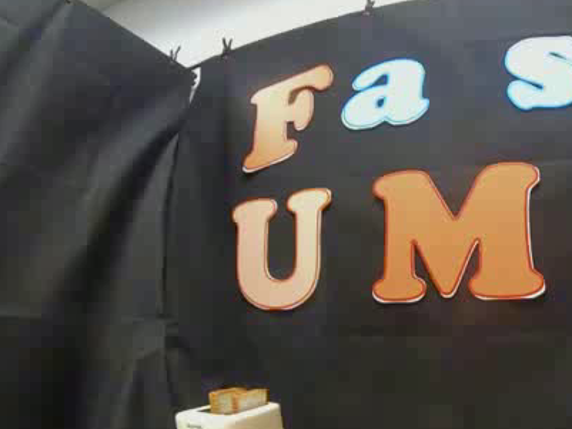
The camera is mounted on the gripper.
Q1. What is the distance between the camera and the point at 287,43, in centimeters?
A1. It's 146.6 centimeters away.

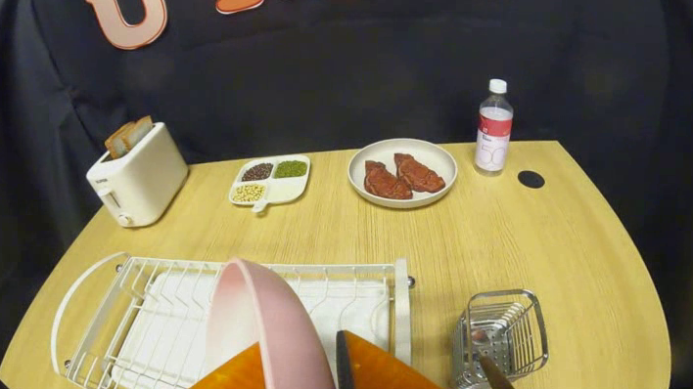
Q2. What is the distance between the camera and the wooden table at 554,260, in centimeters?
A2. It's 38.0 centimeters away.

